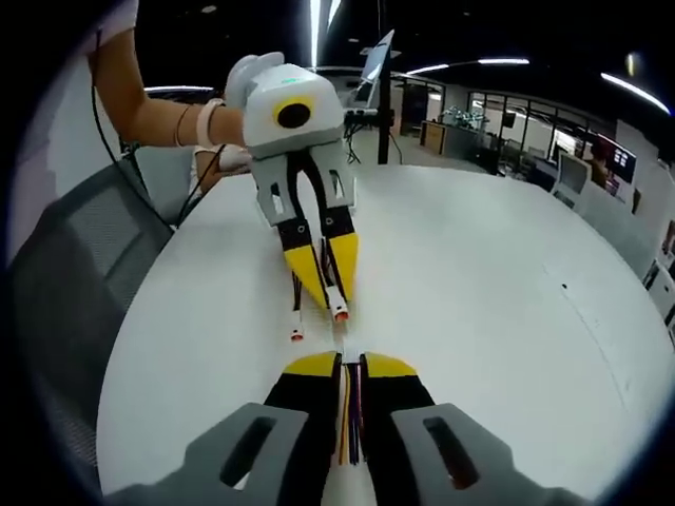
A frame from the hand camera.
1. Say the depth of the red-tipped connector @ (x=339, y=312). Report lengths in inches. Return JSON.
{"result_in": 6.1}
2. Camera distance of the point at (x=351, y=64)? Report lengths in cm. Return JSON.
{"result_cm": 431.0}
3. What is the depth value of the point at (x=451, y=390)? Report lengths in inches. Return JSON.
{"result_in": 5.1}
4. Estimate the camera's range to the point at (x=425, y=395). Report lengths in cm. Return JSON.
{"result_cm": 6.5}
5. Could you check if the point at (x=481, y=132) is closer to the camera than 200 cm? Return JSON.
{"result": false}
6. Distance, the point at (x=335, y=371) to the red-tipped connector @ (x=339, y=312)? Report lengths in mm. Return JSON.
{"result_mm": 65}
